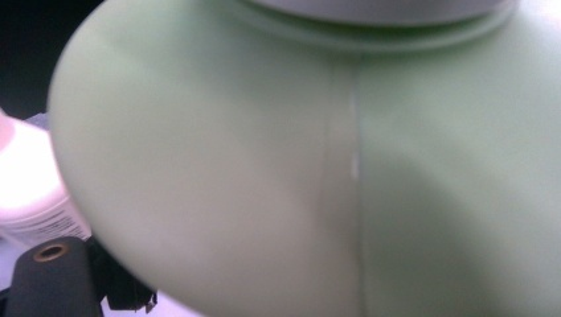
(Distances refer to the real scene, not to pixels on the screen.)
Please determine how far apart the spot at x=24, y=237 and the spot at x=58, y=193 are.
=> 3.1cm
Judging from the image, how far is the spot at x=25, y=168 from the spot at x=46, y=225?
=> 3.1cm
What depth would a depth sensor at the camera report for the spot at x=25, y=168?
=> 14.5cm
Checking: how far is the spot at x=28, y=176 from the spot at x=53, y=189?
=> 1.2cm
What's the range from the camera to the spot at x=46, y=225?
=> 15.1cm
